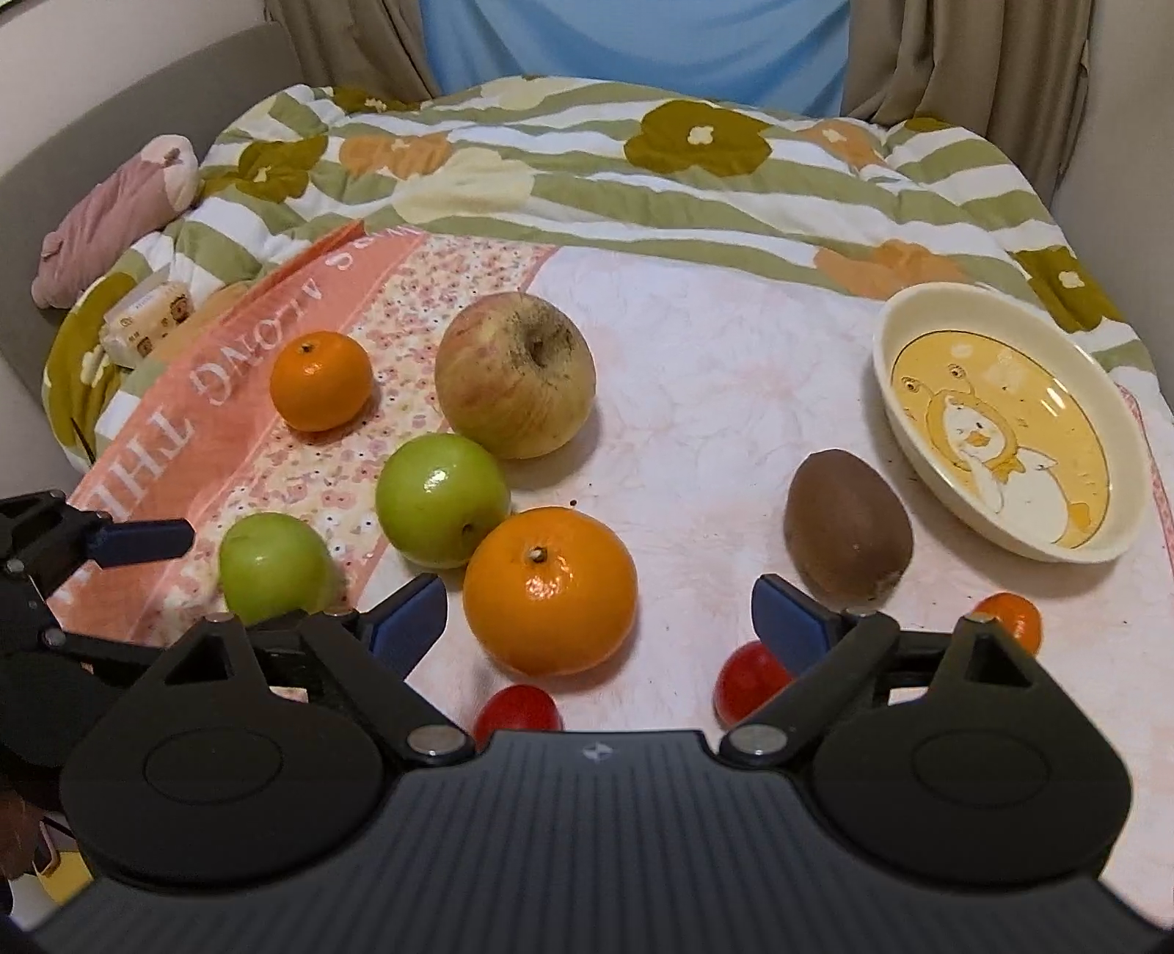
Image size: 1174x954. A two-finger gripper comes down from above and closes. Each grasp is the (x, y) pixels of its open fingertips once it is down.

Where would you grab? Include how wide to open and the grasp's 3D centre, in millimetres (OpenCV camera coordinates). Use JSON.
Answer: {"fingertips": [[753, 490], [927, 572]], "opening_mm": 88, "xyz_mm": [106, 33, 217]}

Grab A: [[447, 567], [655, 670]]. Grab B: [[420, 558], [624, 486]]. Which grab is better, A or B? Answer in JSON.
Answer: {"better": "A", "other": "slips"}

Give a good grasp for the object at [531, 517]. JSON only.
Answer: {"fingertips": [[443, 634], [660, 568]]}

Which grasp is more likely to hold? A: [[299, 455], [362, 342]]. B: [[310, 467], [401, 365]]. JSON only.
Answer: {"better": "A", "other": "slips"}

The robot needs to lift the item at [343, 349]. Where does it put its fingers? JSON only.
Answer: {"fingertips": [[268, 431], [387, 357]]}

